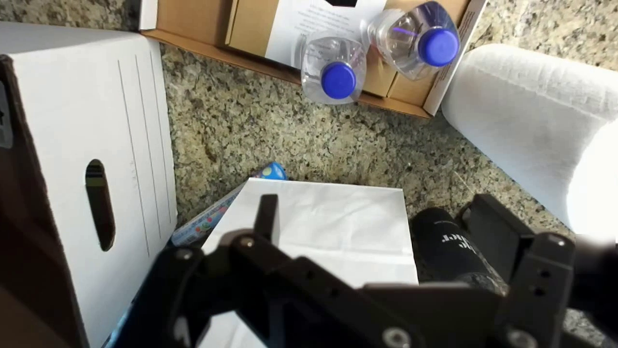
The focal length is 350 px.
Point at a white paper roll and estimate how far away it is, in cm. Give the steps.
Pixel: (521, 120)
Edges: (525, 189), (557, 58)
Apparent size = √((557 − 525)² + (189 − 58)²) = 135 px
Physical size ≈ 14.0 cm
Distance from the camera = focal length × physical size / apparent size = 350 × 14.0 / 135 = 36.3 cm
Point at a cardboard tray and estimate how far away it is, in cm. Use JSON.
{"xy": [193, 44], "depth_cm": 46.4}
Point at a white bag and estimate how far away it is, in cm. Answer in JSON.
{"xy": [347, 225], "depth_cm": 43.2}
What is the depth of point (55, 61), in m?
0.285
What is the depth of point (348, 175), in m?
0.576
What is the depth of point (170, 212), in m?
0.559
